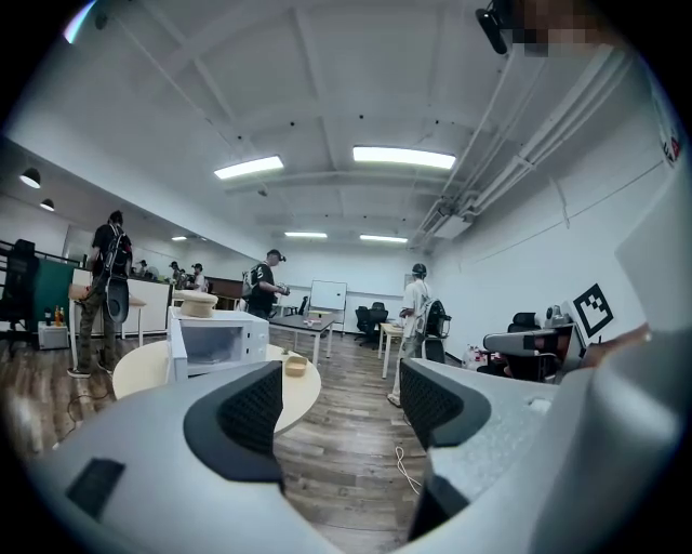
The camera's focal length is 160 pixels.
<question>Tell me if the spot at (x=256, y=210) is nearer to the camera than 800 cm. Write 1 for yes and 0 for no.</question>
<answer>1</answer>
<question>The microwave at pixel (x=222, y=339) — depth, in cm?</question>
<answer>72.1 cm</answer>
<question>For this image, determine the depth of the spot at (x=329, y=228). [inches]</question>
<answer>189.6 in</answer>
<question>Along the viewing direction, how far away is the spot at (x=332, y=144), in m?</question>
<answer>2.296 m</answer>
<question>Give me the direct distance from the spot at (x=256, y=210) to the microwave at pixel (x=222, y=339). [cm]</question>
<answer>485.5 cm</answer>
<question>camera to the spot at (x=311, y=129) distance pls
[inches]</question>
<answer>81.3 in</answer>
